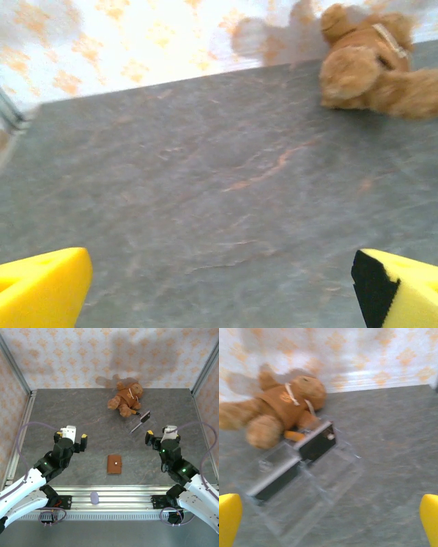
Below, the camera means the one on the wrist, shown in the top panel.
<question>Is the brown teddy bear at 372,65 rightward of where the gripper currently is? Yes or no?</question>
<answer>yes</answer>
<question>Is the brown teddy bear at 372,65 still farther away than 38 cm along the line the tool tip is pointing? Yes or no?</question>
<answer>no</answer>
